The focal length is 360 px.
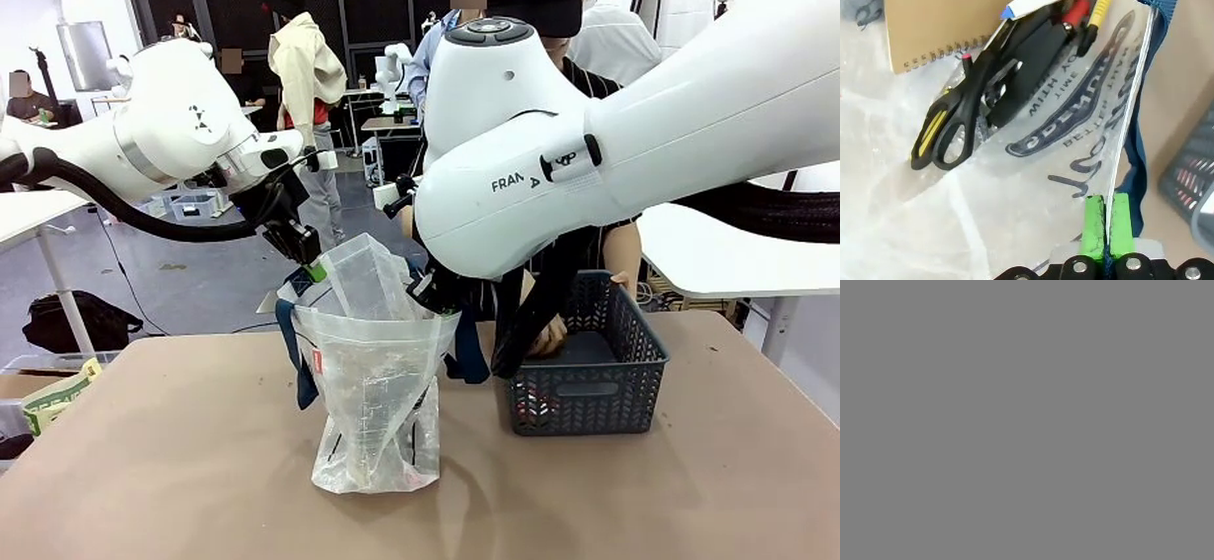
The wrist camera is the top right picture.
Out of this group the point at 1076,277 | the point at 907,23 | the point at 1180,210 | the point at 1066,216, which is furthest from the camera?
the point at 1066,216

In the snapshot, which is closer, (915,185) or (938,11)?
(938,11)

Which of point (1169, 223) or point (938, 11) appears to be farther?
point (1169, 223)

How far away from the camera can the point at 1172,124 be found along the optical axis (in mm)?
359

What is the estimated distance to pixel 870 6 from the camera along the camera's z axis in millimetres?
360

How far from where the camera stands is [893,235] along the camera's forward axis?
1.246 ft

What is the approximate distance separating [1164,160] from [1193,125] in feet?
0.165

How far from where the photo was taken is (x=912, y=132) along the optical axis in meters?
0.368

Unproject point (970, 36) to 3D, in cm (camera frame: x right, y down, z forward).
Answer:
(-4.8, -8.3, 28.4)

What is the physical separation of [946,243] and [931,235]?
0.71 inches

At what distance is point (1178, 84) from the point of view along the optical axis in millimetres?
355

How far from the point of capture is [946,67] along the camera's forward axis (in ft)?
1.176

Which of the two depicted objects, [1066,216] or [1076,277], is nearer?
[1076,277]

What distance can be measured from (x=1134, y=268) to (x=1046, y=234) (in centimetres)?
27.8

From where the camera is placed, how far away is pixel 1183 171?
31.7 cm

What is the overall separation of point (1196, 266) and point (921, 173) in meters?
0.325

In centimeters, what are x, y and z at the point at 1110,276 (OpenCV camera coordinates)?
(2.5, 4.2, 10.4)

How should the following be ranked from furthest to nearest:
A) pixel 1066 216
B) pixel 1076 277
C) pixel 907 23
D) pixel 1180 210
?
pixel 1066 216 > pixel 1180 210 > pixel 907 23 > pixel 1076 277

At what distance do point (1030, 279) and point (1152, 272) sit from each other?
3.4 cm

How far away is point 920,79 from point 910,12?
131 millimetres

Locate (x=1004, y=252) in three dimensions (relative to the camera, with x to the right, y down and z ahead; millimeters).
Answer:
(-25, 120, 372)

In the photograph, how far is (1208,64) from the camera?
351 mm

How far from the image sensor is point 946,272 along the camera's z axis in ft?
1.247
